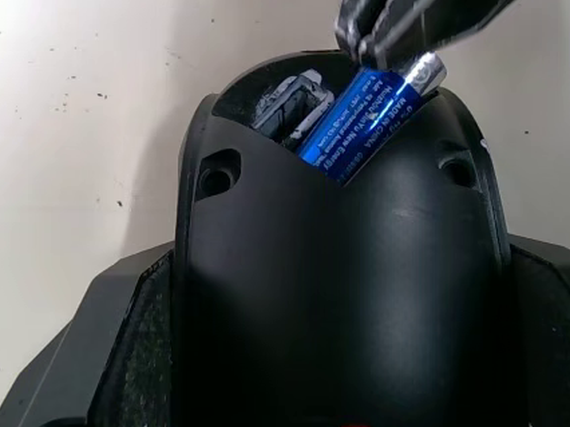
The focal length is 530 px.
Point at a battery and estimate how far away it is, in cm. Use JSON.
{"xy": [382, 99], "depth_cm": 8.7}
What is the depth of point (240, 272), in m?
0.083
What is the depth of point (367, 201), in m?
0.086
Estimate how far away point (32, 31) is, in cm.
13.3
